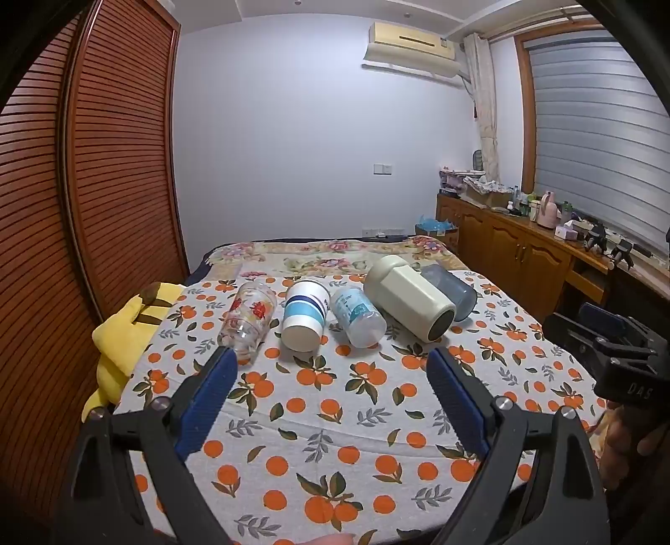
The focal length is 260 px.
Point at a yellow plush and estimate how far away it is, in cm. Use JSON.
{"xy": [125, 331], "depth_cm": 42.5}
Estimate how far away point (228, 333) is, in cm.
29.1
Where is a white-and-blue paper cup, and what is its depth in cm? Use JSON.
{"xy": [303, 320], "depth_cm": 31.5}
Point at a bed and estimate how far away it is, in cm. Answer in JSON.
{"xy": [335, 251], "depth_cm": 142.2}
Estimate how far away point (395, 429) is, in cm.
22.6
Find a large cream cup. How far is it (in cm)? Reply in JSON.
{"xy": [408, 302], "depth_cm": 34.4}
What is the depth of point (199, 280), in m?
1.05
